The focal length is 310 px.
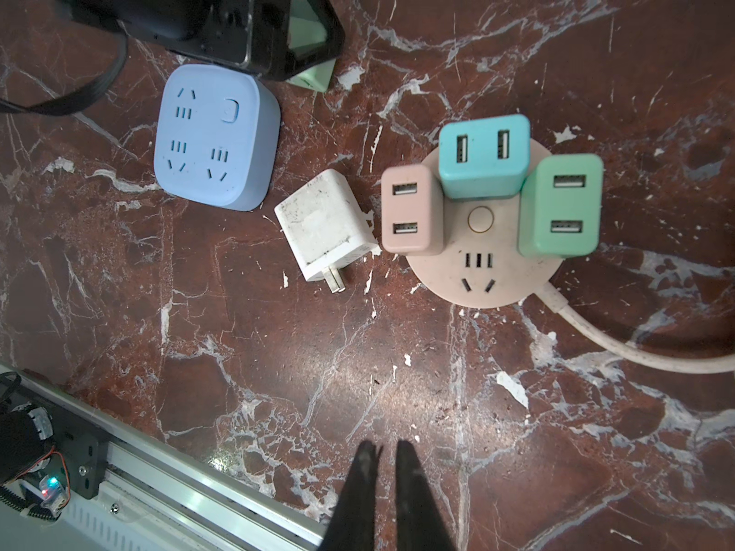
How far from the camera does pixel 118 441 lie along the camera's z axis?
341mm

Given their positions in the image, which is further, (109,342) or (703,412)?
(109,342)

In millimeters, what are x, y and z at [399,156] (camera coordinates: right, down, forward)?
(24, -82, 230)

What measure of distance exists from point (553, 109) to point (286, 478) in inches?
13.12

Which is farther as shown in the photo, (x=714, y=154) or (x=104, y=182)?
(x=104, y=182)

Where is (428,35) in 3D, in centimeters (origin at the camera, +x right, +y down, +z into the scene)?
(4.4, -16.0, 22.0)

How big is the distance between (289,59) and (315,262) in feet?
0.37

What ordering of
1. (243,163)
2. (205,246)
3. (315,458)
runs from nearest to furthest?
1. (243,163)
2. (315,458)
3. (205,246)

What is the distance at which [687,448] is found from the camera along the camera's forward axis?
17.5 centimetres

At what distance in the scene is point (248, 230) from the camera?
0.28 meters

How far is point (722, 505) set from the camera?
0.17m

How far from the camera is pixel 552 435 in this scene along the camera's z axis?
0.20 metres

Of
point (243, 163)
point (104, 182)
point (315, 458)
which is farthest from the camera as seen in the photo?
point (104, 182)

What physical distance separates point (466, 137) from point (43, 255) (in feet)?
1.56

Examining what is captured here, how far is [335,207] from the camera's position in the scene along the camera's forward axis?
214 mm

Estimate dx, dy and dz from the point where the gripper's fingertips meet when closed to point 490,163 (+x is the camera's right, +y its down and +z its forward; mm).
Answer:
(53, -99, 46)

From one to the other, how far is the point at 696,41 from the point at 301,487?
0.39m

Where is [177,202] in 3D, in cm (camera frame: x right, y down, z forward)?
(-17.9, -6.4, 30.2)

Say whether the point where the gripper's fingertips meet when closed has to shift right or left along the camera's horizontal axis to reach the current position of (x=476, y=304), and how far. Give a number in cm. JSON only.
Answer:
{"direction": "right", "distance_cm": 6.4}

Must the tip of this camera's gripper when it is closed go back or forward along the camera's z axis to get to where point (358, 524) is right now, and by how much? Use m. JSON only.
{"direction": "back", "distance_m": 0.031}

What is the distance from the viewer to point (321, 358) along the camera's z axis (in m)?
0.26

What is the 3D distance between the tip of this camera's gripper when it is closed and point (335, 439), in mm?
178

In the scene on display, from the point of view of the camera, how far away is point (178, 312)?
306 mm

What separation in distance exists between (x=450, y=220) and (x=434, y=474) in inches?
6.85

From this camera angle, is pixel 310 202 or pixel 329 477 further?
pixel 329 477

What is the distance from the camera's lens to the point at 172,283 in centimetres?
30.7

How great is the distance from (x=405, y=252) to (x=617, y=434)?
17.6cm
